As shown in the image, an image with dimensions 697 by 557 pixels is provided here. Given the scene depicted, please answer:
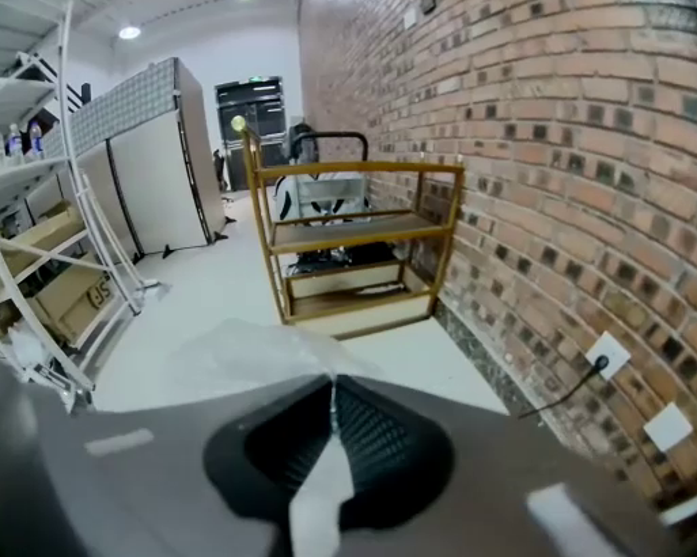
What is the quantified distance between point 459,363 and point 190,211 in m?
2.249

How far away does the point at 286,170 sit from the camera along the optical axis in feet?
1.501

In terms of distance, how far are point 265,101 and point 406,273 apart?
5.028 meters

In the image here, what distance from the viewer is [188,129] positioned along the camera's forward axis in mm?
1229

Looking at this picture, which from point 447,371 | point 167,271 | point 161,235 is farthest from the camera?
point 161,235

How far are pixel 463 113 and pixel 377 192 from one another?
2.761 feet

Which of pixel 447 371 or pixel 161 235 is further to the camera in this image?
pixel 161 235

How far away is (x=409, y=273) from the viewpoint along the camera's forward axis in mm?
1028

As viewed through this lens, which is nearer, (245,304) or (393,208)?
(245,304)

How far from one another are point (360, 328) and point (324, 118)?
2.926 meters

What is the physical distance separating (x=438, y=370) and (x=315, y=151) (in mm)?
3666

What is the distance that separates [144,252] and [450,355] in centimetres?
274.3

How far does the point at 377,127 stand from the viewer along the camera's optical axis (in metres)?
1.151

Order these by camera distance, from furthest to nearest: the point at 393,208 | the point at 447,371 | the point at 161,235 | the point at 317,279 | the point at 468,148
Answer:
the point at 161,235
the point at 393,208
the point at 317,279
the point at 447,371
the point at 468,148

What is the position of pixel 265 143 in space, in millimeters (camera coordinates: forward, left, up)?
(3814, 1779, 2980)

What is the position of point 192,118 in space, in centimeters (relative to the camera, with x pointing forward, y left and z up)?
(127.5, 138.8, 146.0)

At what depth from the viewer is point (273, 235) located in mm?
657

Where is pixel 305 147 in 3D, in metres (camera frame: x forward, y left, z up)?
(3.117, 0.718, 2.250)

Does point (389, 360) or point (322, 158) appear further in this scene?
point (322, 158)

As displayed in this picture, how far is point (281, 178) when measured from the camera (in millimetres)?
1278

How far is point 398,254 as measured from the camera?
1.236m

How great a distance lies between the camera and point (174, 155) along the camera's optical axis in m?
1.234

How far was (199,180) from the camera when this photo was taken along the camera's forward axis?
4.975 ft
